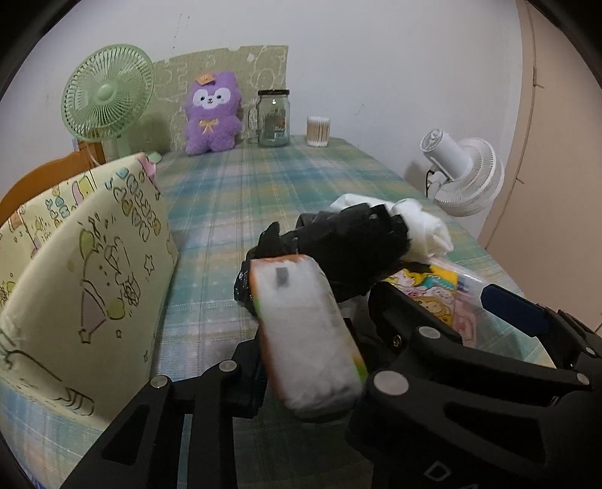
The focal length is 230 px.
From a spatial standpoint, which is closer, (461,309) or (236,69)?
(461,309)

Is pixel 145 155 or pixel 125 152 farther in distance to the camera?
pixel 125 152

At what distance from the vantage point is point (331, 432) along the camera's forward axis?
0.095 metres

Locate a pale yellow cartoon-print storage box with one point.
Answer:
(86, 271)

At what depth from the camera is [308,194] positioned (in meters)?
0.289

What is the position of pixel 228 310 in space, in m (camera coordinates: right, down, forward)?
(-0.052, 0.032, 0.151)

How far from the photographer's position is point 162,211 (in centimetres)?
14.9

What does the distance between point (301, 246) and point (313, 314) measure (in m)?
0.041

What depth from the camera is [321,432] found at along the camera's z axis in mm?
95

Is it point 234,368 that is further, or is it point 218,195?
point 218,195

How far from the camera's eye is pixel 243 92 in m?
0.474

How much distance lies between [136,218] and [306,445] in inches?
6.15

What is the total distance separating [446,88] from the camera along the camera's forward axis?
0.524 meters

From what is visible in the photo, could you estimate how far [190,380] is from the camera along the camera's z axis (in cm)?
6.9

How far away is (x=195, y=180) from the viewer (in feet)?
1.091

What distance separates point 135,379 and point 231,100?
0.566 meters

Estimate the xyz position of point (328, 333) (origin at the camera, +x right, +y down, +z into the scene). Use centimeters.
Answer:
(0.7, 2.1, 6.6)

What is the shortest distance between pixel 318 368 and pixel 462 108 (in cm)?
100.6
